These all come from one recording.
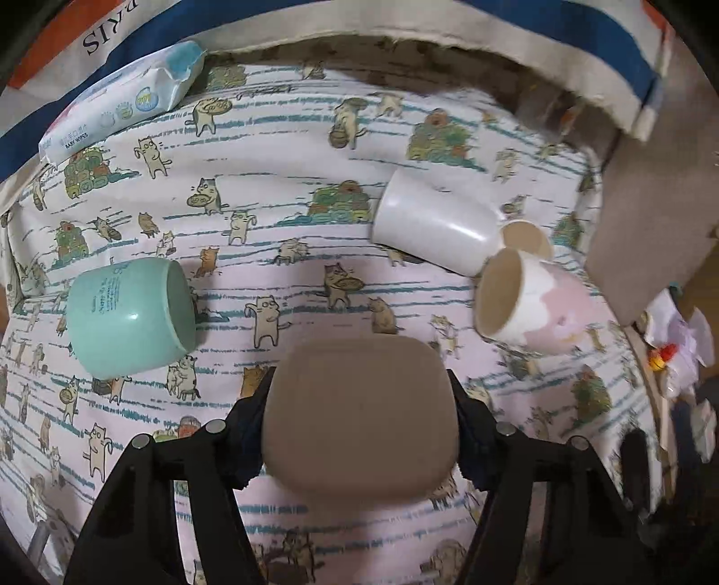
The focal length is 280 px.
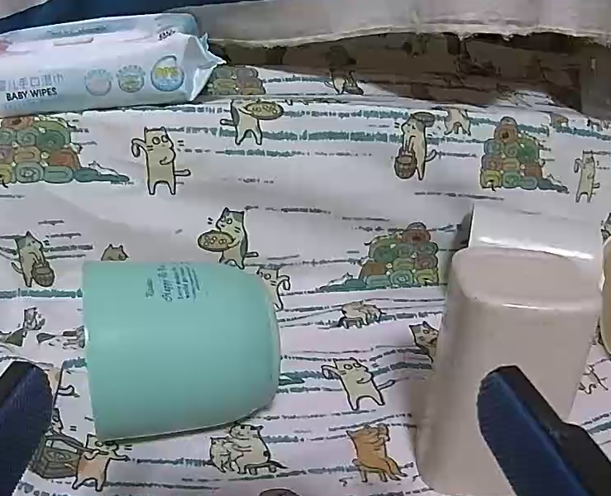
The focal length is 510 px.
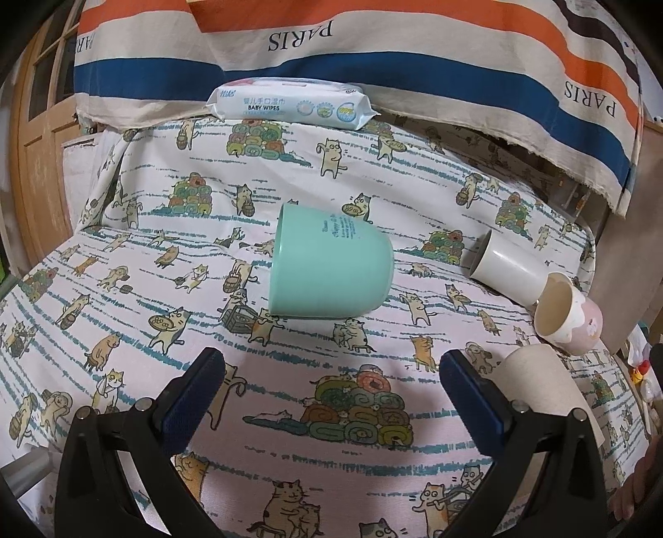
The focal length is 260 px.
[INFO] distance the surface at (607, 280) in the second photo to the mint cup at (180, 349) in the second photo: 32 cm
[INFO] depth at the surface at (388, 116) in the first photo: 22 cm
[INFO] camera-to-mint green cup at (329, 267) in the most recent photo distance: 17 cm
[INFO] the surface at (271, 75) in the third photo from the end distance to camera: 22 cm
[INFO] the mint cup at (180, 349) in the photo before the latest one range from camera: 21 cm
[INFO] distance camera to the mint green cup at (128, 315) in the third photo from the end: 13 cm
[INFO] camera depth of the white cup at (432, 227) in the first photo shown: 24 cm
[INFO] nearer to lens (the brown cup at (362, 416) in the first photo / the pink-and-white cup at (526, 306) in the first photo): the brown cup
